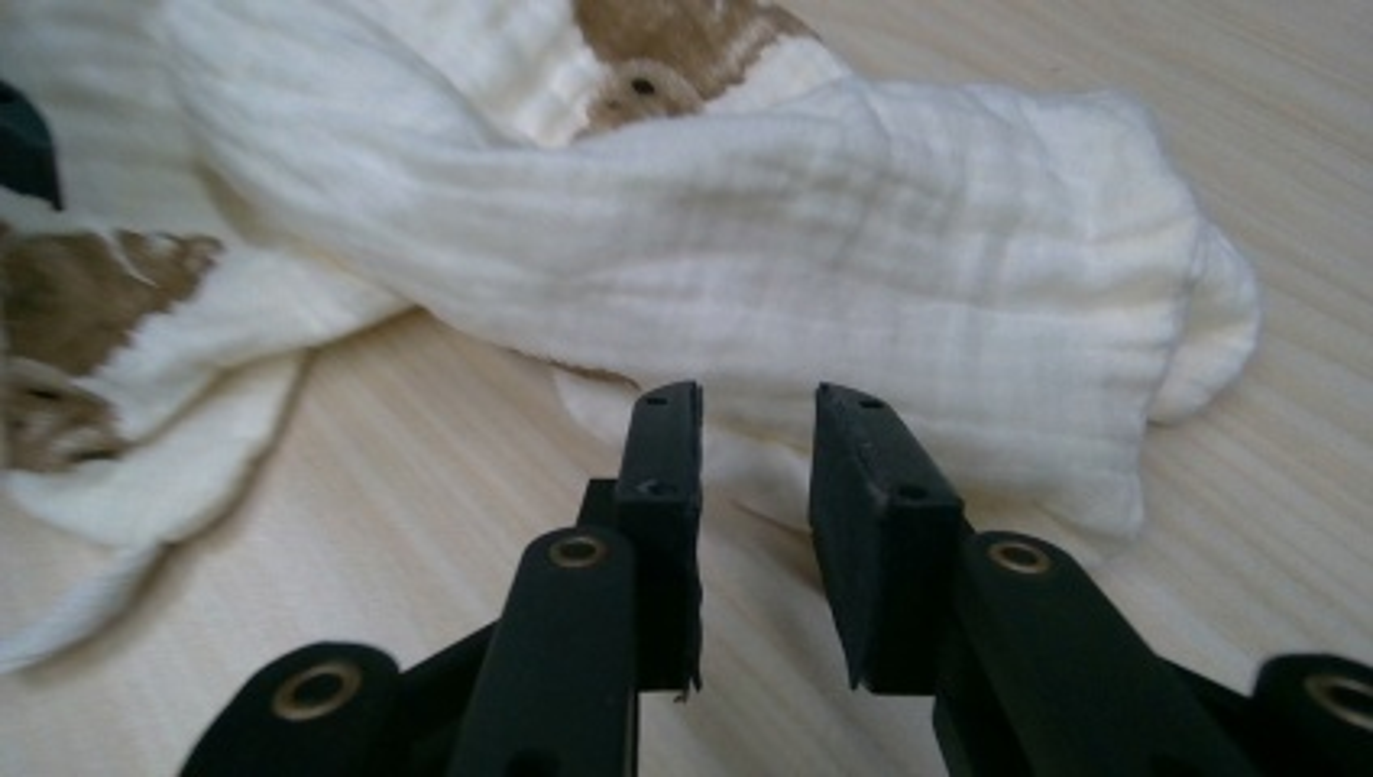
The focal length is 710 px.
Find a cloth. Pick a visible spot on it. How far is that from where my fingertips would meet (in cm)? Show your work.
Where the fingertips would meet: pixel (741, 429), depth ≈ 11.2 cm
Cloth: pixel (623, 179), depth ≈ 9.7 cm
Ahead = object depth − fingertip depth = 9.7 − 11.2 = -1.5 cm
Right of the fingertips ≈ -1.7 cm
Down from the fingertips ≈ -3.5 cm
Total distance = √(ahead² + right² + down²) = √((-1.5)² + (-1.7)² + (-3.5)²) = 4.2 cm
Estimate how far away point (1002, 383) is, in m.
0.111
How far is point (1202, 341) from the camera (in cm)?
14.5
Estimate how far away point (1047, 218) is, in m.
0.133
